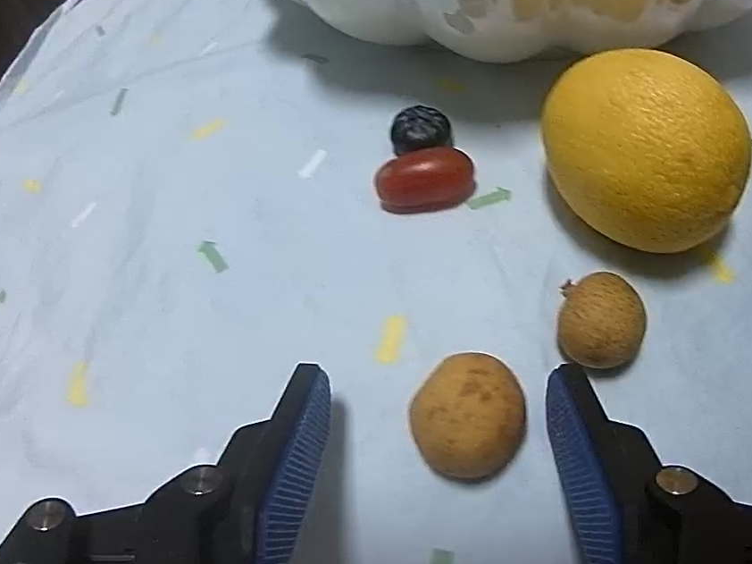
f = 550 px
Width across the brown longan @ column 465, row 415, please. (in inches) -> 1.0 inches
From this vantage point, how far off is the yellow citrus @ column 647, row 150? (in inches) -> 4.7 inches
